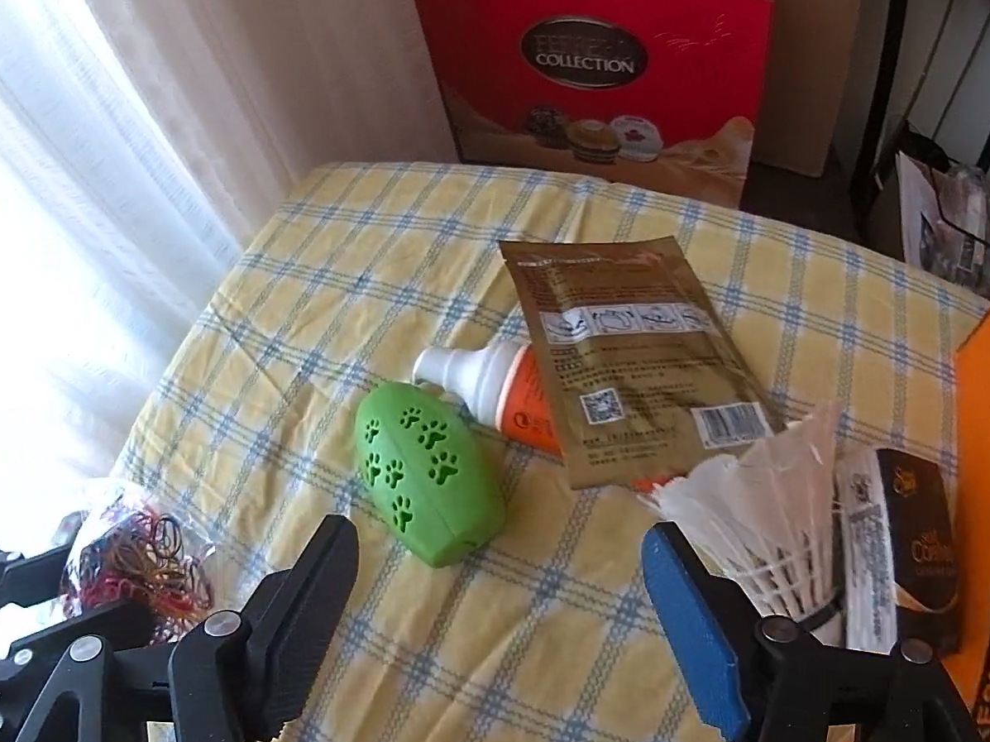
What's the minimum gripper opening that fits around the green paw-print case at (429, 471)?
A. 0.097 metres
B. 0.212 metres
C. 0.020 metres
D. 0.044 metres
D
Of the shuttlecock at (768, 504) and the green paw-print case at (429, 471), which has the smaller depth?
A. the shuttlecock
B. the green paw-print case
A
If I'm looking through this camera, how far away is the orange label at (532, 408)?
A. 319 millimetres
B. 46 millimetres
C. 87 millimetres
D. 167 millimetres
D
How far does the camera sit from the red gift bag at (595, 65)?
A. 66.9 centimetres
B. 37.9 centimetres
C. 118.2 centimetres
B
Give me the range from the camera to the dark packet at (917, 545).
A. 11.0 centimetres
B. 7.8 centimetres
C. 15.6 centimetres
A
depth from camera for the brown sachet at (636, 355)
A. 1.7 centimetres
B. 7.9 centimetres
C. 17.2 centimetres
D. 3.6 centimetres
C
